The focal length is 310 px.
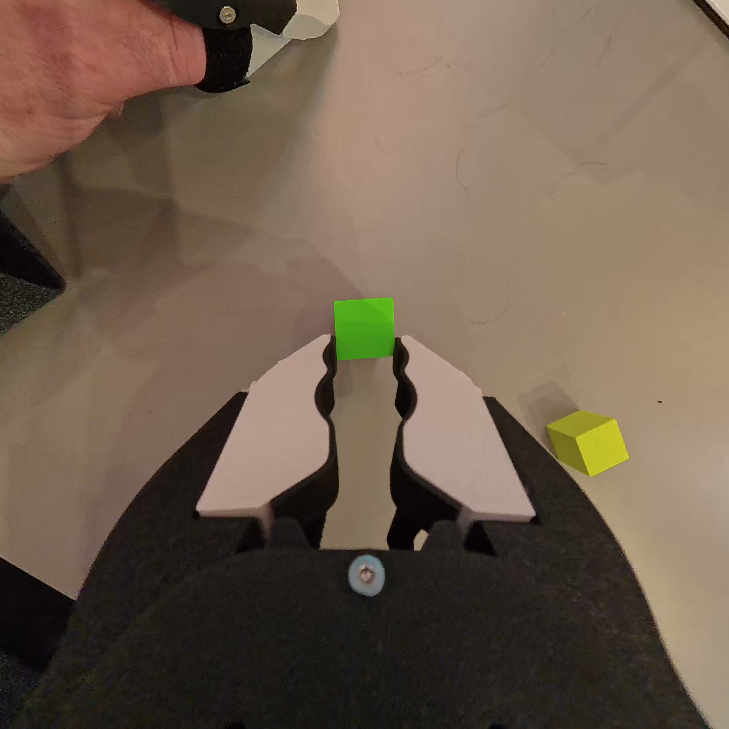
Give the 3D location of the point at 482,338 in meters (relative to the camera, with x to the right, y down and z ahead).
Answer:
(0.072, -0.016, 0.187)

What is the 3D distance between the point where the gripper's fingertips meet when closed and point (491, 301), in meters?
0.09

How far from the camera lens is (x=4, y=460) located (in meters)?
0.17

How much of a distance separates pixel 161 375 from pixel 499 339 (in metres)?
0.20

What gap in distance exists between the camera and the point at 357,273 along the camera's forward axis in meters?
0.18

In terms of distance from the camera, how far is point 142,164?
0.539 feet

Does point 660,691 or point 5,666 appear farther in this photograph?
point 5,666

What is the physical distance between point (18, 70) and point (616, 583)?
0.20 metres

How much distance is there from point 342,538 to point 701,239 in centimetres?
29.3

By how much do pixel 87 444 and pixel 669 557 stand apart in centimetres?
37.6

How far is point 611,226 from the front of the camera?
7.39 inches

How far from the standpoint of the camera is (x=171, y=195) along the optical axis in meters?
0.17

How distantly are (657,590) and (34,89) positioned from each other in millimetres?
409

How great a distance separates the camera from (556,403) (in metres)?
0.19

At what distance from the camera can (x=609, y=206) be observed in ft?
0.61

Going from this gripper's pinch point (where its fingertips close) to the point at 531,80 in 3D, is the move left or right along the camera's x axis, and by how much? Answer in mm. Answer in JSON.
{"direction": "right", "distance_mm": 96}

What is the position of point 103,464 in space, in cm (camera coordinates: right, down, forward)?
(-14.9, 5.7, 17.5)

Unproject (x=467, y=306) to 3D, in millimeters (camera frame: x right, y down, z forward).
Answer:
(63, -35, 185)

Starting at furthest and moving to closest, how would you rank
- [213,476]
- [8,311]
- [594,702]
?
[8,311] → [213,476] → [594,702]

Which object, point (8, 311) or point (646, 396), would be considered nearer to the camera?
point (8, 311)

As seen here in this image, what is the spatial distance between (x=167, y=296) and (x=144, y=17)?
4.33 inches

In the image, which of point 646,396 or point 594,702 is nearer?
point 594,702

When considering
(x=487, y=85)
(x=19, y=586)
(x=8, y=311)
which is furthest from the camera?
(x=19, y=586)

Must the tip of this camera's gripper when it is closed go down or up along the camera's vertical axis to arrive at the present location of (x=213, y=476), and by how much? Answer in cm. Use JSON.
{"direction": "down", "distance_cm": 3.6}

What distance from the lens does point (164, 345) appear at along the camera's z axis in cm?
17.3

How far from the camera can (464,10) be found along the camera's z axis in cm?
17.1

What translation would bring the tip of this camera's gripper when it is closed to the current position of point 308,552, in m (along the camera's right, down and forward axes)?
(-0.010, 0.042, -0.091)
